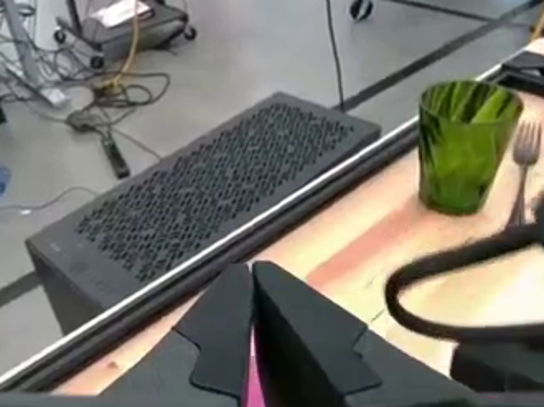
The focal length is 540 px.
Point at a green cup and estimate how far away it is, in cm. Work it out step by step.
Position in the image: (470, 109)
Endpoints: (470, 81), (470, 213)
Size in the image = 213 - 81 = 132 px
Real size ~ 13.2 cm
Depth = focal length * real size / size in the image = 540 * 13.2 / 132 = 54.0 cm
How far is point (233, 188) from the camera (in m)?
0.88
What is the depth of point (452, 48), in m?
2.58
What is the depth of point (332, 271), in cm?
51.3
